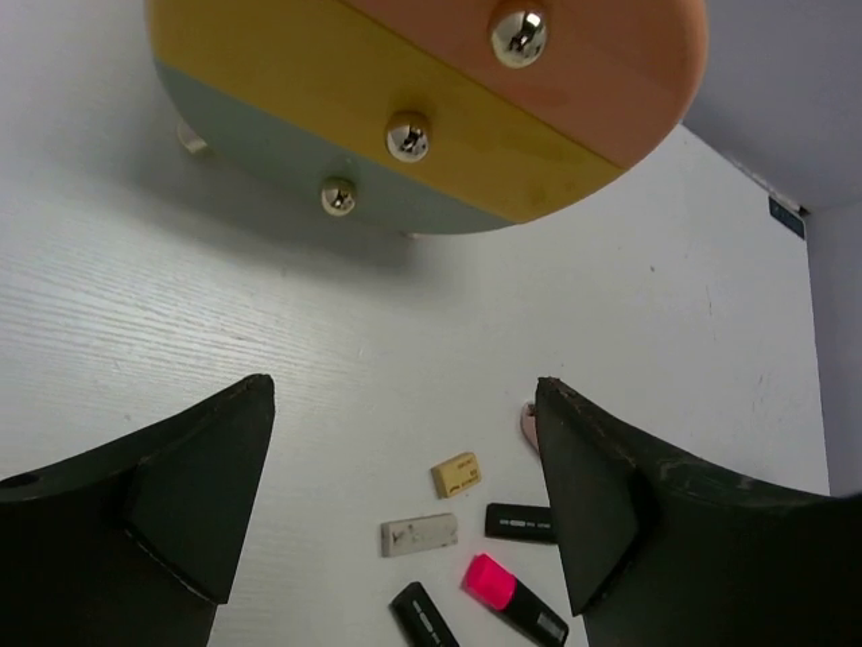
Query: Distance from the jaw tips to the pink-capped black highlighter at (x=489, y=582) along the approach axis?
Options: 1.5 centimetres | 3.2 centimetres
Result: 1.5 centimetres
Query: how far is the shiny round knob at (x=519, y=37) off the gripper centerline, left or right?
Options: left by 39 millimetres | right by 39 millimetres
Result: right by 39 millimetres
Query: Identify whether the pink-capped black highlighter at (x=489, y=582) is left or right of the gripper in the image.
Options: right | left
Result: right
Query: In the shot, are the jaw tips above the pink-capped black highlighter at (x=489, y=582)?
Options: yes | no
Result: yes
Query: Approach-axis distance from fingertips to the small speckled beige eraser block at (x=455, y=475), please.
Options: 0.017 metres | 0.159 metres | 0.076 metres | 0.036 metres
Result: 0.076 metres
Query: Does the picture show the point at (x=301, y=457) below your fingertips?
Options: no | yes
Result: yes
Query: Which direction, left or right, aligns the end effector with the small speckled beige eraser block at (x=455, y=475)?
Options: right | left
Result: right
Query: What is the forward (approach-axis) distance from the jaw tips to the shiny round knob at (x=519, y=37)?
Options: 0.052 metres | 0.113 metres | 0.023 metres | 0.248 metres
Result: 0.113 metres
